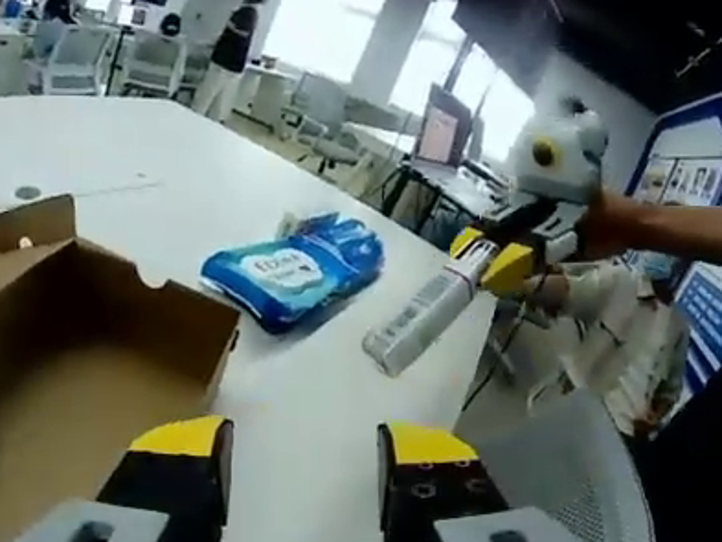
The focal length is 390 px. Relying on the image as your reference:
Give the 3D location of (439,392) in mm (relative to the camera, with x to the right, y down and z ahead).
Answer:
(96, 144, 441)

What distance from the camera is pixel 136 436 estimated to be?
229mm

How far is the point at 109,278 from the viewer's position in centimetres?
25.7

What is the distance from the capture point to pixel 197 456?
7.8cm

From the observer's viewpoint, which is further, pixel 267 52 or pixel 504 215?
pixel 267 52

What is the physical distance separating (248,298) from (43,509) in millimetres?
277

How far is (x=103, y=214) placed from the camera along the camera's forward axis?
1.413 feet

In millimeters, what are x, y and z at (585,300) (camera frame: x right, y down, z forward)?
(608, 88, 920)

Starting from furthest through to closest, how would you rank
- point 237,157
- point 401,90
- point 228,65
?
point 401,90
point 228,65
point 237,157

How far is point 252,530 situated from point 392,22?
4801 millimetres

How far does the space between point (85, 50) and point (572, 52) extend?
4.337 meters

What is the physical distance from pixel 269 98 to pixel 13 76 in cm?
280.1

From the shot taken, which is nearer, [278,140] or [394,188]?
[394,188]

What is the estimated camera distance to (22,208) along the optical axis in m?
0.250

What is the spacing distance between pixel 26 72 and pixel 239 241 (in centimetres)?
258.9

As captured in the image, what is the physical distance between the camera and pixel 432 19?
12.393 feet

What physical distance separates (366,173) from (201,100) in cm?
172.5

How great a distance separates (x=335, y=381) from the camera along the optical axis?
38.5 centimetres

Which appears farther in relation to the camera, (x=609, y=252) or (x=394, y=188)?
(x=394, y=188)

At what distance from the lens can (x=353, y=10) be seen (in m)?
3.870

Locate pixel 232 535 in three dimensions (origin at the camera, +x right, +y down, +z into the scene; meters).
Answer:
(-0.078, 0.181, 0.207)

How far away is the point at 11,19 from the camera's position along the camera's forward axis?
2.207 m

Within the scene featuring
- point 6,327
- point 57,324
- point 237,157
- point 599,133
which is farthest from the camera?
point 237,157
